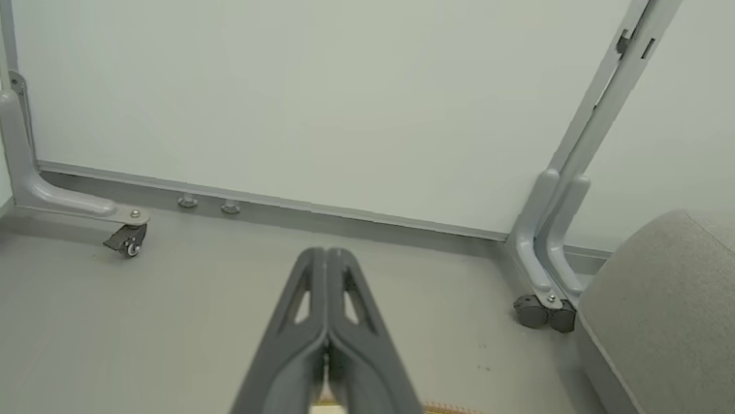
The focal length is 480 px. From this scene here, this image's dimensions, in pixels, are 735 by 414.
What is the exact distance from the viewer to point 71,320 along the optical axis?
628 mm

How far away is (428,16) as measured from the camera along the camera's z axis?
0.77 meters

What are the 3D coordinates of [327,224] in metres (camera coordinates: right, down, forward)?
(-0.086, 0.037, 1.013)

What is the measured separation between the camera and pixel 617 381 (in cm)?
67.2

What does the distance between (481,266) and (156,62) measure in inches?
28.88

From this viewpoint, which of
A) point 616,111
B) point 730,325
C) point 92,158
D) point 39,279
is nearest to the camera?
point 730,325

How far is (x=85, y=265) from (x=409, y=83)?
0.61 metres

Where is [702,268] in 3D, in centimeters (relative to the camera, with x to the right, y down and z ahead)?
(40.3, 7.5, 61.0)

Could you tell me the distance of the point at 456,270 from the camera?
38.95 inches

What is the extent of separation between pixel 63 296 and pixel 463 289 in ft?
2.29

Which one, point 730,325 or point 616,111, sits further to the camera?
point 616,111

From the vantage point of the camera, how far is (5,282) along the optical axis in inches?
25.59

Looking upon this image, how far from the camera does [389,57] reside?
31.39 inches

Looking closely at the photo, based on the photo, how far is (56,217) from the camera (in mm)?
726

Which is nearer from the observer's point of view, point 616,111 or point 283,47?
point 283,47

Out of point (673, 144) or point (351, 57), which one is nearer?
point (351, 57)

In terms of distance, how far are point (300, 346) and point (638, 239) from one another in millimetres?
756

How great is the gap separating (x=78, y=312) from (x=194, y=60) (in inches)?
16.91

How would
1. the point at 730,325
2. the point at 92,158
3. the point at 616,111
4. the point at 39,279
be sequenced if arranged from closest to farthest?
the point at 730,325
the point at 39,279
the point at 92,158
the point at 616,111

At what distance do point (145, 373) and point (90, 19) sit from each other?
1.756ft

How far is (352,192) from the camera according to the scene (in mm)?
919

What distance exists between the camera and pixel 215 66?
0.76 m

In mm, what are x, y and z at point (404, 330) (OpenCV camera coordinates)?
(62, 206, 796)
